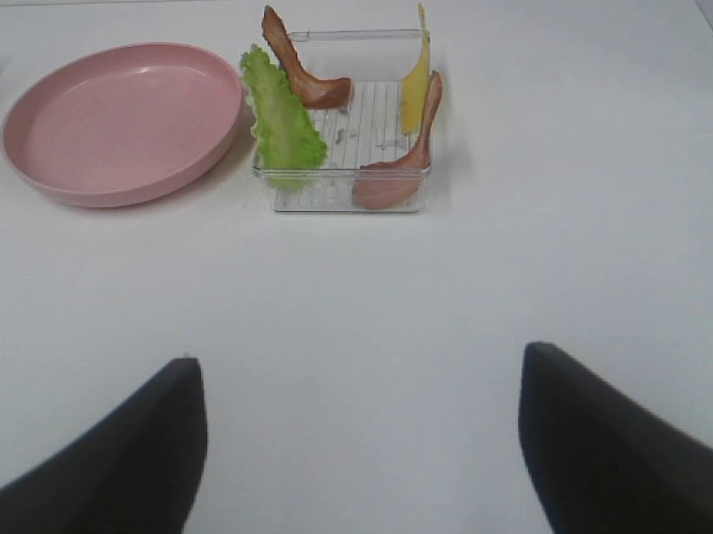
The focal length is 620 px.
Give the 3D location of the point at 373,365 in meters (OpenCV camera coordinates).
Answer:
(0.011, 0.062, 0.394)

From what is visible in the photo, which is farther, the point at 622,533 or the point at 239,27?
the point at 239,27

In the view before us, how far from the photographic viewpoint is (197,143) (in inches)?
20.80

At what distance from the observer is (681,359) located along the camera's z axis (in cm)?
38.4

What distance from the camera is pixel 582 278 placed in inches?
16.77

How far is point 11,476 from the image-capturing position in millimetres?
364

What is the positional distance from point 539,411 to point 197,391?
0.204 feet

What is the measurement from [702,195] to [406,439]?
0.295m

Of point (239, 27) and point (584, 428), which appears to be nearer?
point (584, 428)

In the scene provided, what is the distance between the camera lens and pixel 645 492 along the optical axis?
0.250ft

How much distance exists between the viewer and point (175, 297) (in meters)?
0.436

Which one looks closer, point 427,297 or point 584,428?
point 584,428

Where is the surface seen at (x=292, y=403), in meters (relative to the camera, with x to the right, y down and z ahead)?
(-0.039, 0.083, 0.381)

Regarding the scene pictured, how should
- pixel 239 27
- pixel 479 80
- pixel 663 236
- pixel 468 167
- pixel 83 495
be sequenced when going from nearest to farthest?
pixel 83 495
pixel 663 236
pixel 468 167
pixel 479 80
pixel 239 27

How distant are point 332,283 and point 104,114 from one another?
0.293 meters

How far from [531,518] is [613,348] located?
12.1 centimetres

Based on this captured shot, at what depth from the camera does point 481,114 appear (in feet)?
1.769

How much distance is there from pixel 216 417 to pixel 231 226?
0.513 feet

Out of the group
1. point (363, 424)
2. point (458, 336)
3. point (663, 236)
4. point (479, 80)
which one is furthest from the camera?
point (479, 80)

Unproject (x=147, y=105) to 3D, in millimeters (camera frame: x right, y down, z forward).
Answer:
(-194, -150, 567)

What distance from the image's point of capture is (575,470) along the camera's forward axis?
98 millimetres

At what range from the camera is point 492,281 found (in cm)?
42.8

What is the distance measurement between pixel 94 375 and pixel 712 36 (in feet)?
2.019
